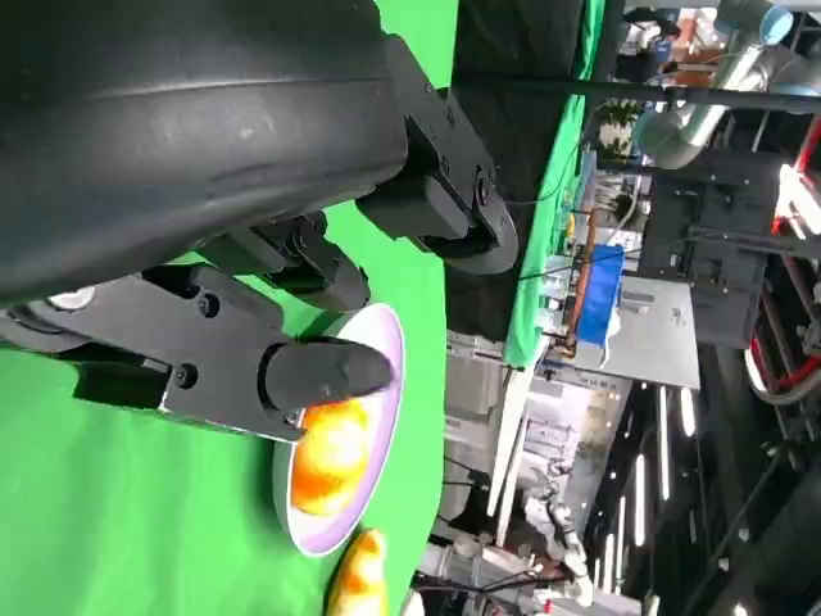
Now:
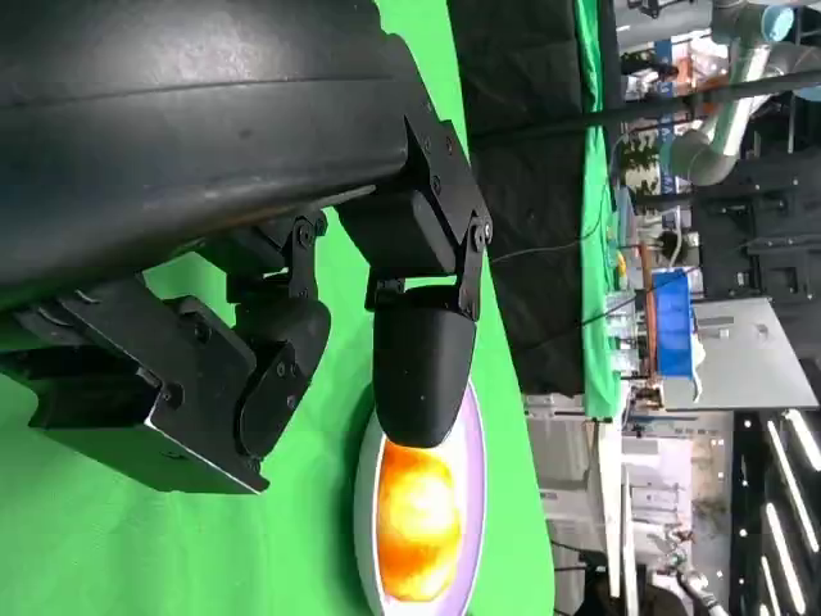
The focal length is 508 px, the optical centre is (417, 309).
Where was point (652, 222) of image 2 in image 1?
[613, 182]
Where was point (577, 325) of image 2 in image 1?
[515, 279]
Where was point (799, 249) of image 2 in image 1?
[730, 245]
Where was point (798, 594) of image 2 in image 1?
[641, 530]
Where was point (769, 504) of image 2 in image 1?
[640, 456]
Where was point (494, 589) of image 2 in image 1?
[385, 504]
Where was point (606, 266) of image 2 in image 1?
[554, 229]
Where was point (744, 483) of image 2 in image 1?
[626, 434]
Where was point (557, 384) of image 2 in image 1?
[483, 328]
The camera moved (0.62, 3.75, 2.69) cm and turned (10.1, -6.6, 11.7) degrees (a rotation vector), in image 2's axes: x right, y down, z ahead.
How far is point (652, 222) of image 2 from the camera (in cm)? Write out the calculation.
Match in image 1: (613, 182)
Lens distortion: small
Corrected for the turn = (613, 182) rotated by (-10.1, 6.6, -11.7) degrees = (653, 226)
Shift in y = 226 - 222 = 4 px, too small to triangulate
Depth by eye ≈ 534.8 cm
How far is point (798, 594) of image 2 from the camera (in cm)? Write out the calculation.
Match in image 1: (641, 530)
Lens distortion: small
Corrected for the turn = (641, 530) rotated by (-10.1, 6.6, -11.7) degrees = (799, 599)
Shift in y = 599 - 594 = 5 px, too small to triangulate
Depth by eye ≈ 421.0 cm
